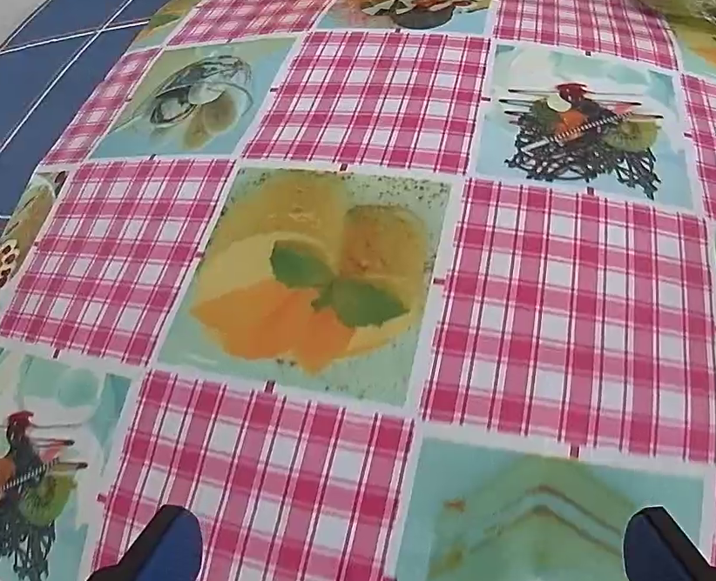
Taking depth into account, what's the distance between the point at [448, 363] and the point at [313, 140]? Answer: 0.150 m.
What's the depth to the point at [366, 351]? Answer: 0.217 m.
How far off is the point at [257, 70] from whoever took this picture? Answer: 0.331 m.
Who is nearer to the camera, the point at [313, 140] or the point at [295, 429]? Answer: The point at [295, 429].
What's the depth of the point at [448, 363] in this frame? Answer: 0.209 m.
